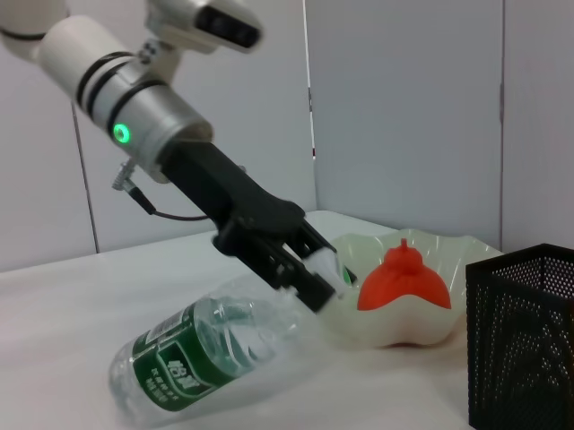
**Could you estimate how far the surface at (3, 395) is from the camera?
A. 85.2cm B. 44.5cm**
B

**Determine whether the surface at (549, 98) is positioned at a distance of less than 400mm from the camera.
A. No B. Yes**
A

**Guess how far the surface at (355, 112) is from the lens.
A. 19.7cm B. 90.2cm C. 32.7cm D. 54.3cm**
B

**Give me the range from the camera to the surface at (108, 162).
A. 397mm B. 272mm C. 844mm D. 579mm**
C

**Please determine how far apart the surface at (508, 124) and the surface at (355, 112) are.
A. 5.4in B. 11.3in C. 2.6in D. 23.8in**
B

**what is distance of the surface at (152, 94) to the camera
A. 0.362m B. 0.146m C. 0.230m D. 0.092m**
A

